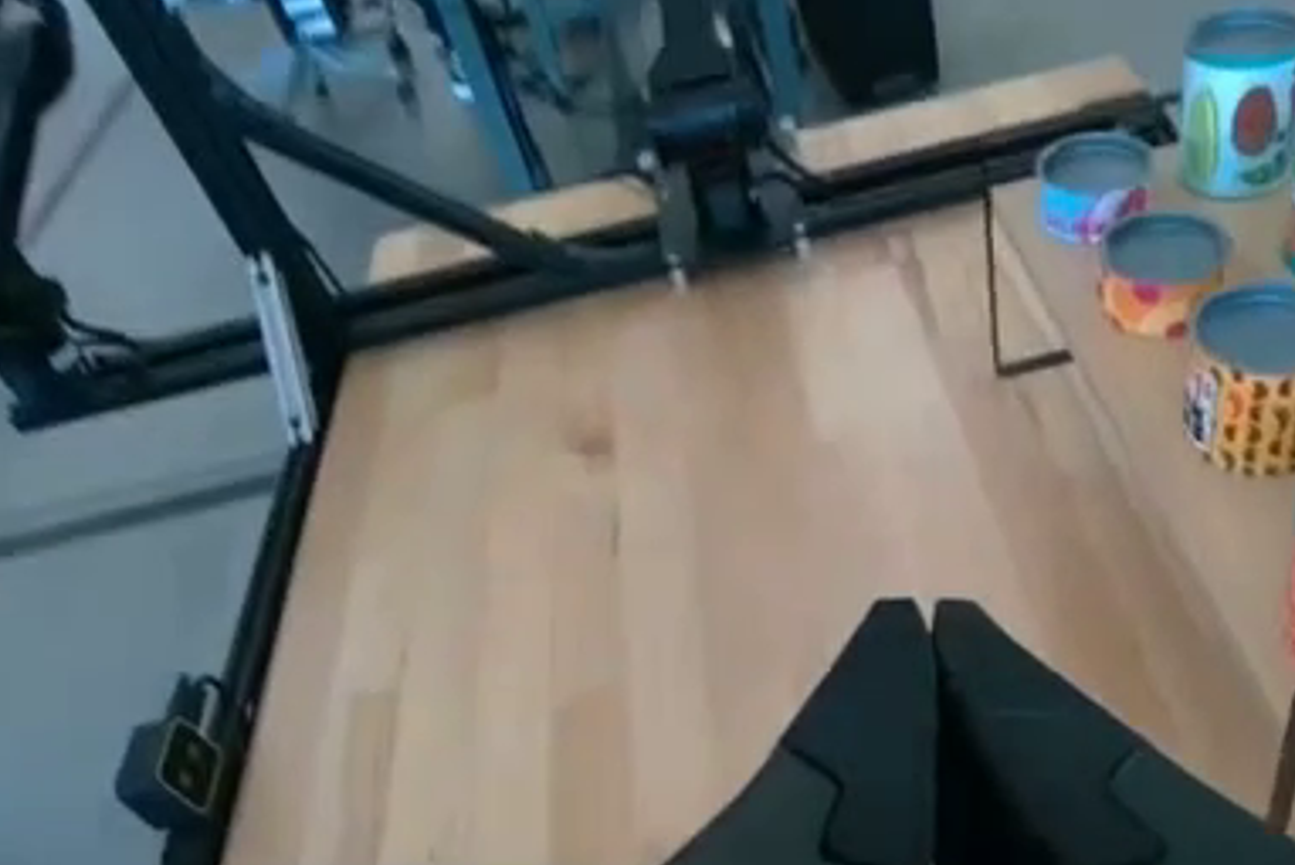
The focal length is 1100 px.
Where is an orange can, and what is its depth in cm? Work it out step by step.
Position in the image: (1167, 249)
Edge pixels: (1103, 274), (1222, 274)
Size in pixels = 1222 - 1103 = 119 px
Real size ≈ 5.6 cm
Distance from the camera = focal length · real size / size in pixels = 1100 · 5.6 / 119 = 51.8 cm
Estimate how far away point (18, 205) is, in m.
0.910
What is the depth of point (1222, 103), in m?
0.585
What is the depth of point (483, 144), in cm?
283.7
